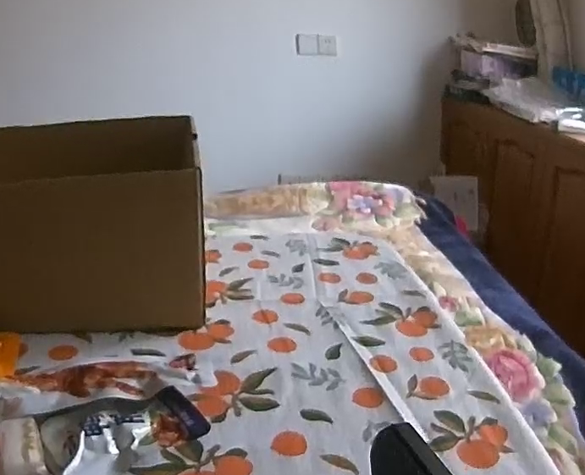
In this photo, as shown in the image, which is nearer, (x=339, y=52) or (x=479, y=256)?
(x=479, y=256)

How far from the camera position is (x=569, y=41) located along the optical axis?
1.791 meters

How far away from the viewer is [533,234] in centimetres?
167.9

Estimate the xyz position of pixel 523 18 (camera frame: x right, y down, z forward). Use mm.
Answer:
(1118, -988, 2090)

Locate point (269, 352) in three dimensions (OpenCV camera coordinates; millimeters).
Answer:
(-15, 80, 360)

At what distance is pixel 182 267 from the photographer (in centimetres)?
35.8

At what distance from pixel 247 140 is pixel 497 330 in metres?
1.530

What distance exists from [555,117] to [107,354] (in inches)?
64.76

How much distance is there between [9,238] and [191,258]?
129 mm

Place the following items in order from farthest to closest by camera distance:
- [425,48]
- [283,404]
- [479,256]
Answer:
[425,48]
[479,256]
[283,404]

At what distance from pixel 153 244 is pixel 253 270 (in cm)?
14.8

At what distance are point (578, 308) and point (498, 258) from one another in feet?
1.619

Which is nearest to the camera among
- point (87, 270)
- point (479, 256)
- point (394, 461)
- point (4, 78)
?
point (394, 461)

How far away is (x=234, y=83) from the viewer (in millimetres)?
2081

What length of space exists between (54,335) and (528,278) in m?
1.703

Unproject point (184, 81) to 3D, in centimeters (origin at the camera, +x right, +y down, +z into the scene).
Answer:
(-41.7, -64.1, 203.9)

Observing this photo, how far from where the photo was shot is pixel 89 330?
36.5cm

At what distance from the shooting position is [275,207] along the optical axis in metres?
1.392

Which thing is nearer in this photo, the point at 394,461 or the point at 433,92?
the point at 394,461

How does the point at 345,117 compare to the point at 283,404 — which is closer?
the point at 283,404

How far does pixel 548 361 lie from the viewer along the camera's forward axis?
79.3 cm

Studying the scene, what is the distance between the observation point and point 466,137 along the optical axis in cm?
209.4

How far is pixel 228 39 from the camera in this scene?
2.007 meters
